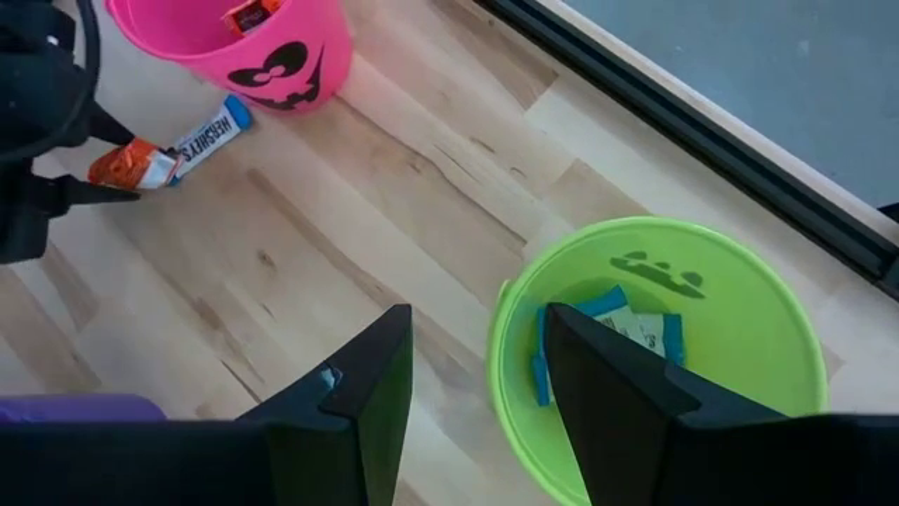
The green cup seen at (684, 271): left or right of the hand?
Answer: right
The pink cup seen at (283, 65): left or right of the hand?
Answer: left
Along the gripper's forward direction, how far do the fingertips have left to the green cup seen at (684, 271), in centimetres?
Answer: approx. 14.5 centimetres
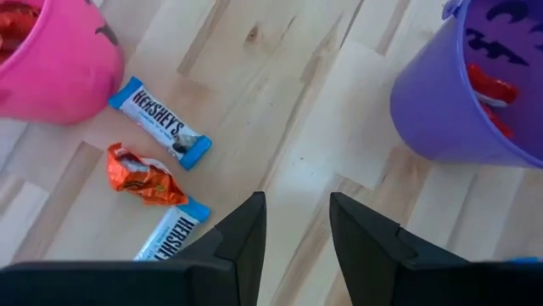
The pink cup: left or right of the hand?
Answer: left
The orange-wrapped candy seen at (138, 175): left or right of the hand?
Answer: left
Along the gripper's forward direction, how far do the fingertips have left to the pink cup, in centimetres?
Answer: approx. 8.8 centimetres
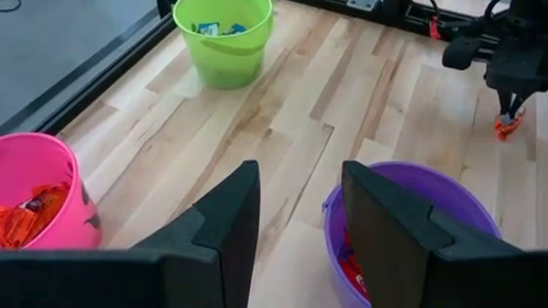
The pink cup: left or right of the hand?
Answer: left
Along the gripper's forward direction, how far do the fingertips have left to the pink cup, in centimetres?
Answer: approx. 24.5 centimetres
